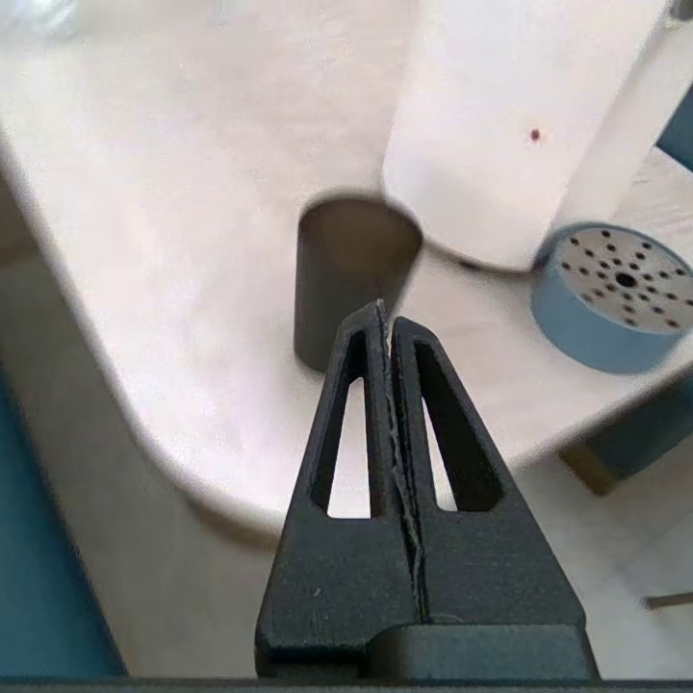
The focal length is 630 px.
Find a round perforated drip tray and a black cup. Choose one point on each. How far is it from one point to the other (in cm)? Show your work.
Round perforated drip tray: at (628, 277), depth ≈ 49.7 cm
Black cup: at (359, 234), depth ≈ 41.9 cm
Difference across the image ≈ 21.8 cm
Depth difference = 49.7 - 41.9 = 7.8 cm
Distance = √(difference across the image² + depth difference²) = √(21.8² + 7.8²) = 23.2 cm
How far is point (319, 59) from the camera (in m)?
0.793
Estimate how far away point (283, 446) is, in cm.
43.2
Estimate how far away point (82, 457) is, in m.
1.207
